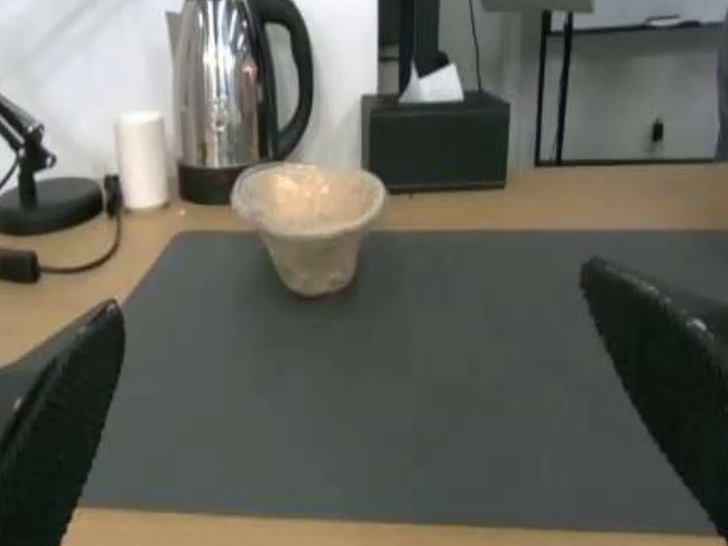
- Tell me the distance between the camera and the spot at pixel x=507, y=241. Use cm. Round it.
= 62
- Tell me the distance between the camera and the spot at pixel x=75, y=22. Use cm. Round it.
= 83
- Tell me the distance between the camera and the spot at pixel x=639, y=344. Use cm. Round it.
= 11
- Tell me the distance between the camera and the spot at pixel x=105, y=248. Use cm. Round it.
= 62
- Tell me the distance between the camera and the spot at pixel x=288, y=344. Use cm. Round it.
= 43
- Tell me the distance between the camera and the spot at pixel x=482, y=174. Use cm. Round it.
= 80
